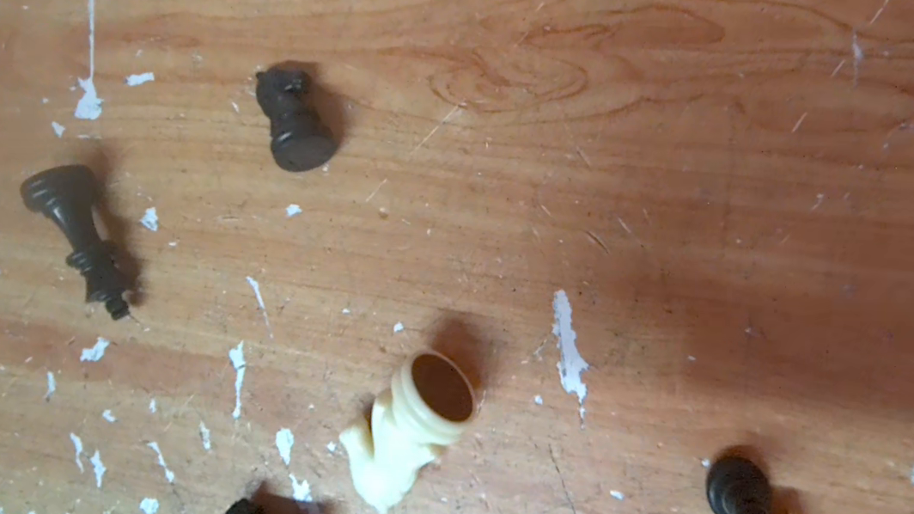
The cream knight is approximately 0.9 in in width.
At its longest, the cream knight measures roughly 1.7 in.
